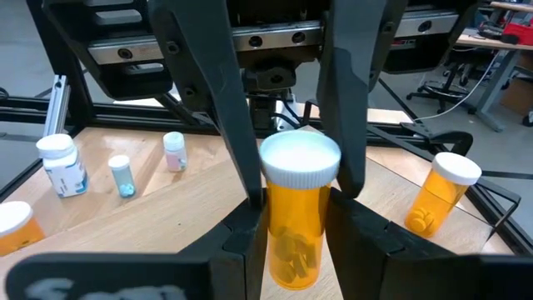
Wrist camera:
In real life, the one that is shorter in length out of the white bottle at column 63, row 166 and the white cap at column 298, row 152 is the white cap.
the depth move for the white cap at column 298, row 152 to reach the white bottle, relative to the camera, is farther
To reach the white bottle, the white cap at column 298, row 152 would have to move horizontally in the image, toward the left.
